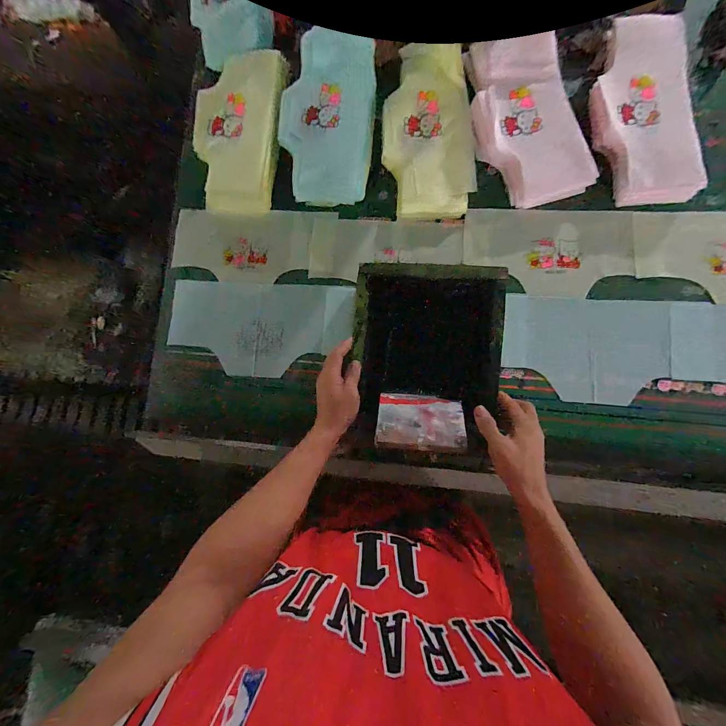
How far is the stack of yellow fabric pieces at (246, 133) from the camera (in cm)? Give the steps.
Endpoints: (247, 53), (224, 214)
True size ~ 29.5 cm
Size in pixels = sqrt((247 - 224)**2 + (214 - 53)**2) = 163 px
Focal length ~ 330 px
Depth = focal length * true size / size in pixels = 330 * 29.5 / 163 = 59.7 cm
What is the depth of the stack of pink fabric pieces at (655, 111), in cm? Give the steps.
Endpoints: (630, 16), (657, 204)
True size ~ 30.4 cm
Size in pixels = sqrt((657 - 630)**2 + (204 - 16)**2) = 190 px
Depth = focal length * true size / size in pixels = 330 * 30.4 / 190 = 52.8 cm
